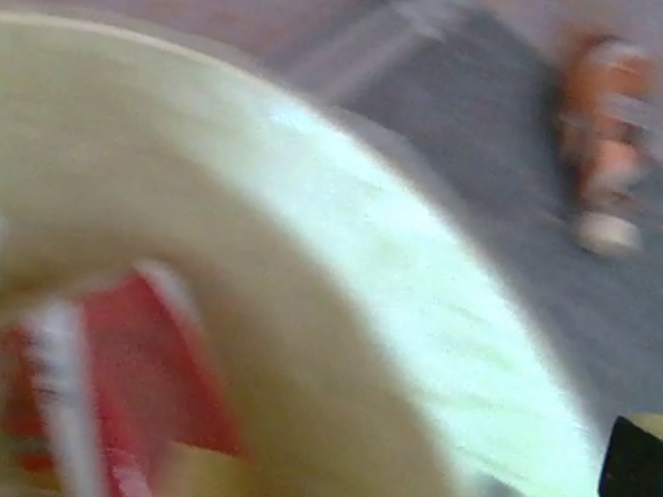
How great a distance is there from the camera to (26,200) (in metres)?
0.232

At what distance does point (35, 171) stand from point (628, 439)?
18.1 centimetres

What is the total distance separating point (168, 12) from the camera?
44.1 centimetres

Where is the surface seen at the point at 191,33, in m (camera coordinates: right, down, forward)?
(-0.093, -0.144, 0.496)

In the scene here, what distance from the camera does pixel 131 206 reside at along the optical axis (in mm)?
235

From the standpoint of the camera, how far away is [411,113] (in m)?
0.598

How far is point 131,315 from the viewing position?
0.794 feet

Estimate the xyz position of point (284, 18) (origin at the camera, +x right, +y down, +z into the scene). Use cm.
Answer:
(-3.8, -18.7, 61.0)

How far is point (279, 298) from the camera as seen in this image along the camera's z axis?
257mm

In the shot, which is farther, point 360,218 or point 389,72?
point 389,72

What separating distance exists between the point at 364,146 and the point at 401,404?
0.283ft

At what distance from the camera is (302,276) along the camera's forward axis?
243mm

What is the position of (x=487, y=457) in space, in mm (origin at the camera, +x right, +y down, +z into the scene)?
(40, 55, 217)

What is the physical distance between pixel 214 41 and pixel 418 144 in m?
0.172

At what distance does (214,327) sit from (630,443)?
0.650 feet

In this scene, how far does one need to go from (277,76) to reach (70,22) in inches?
16.70

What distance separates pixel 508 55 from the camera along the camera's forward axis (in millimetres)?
659

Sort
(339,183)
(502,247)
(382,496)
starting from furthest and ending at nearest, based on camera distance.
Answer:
(502,247) > (382,496) > (339,183)

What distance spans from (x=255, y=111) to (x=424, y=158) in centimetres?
40.6

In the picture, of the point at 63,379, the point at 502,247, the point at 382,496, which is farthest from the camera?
the point at 502,247

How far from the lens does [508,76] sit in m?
0.649

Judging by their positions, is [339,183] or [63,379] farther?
[63,379]

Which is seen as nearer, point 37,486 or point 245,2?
point 37,486
